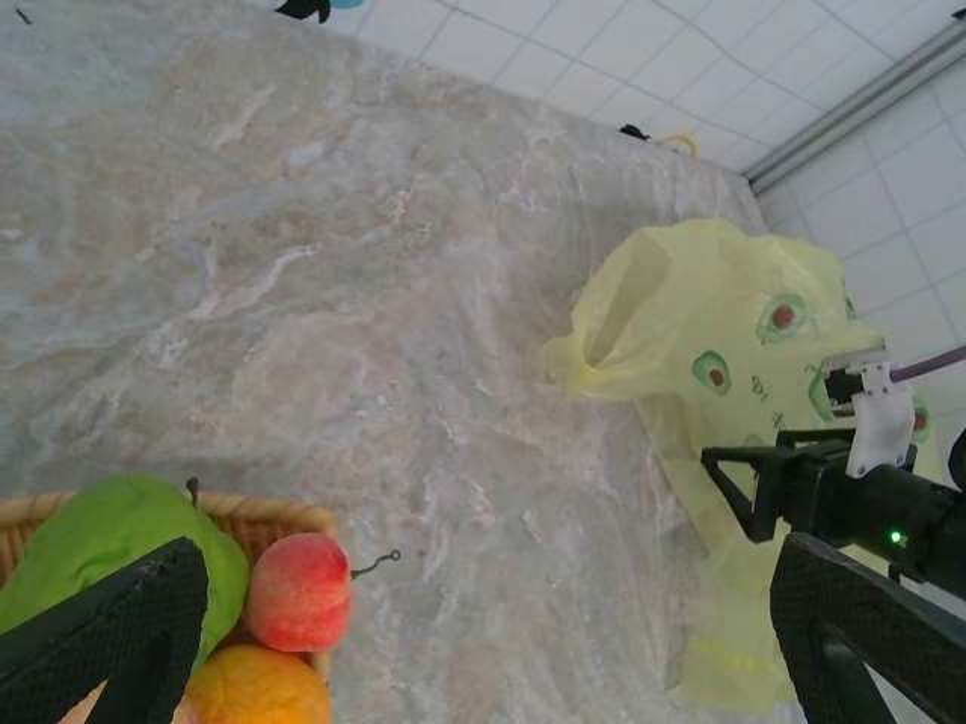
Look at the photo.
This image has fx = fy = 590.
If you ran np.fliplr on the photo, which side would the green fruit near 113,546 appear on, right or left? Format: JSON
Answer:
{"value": "right"}
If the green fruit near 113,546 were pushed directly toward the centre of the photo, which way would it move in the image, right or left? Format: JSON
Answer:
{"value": "right"}
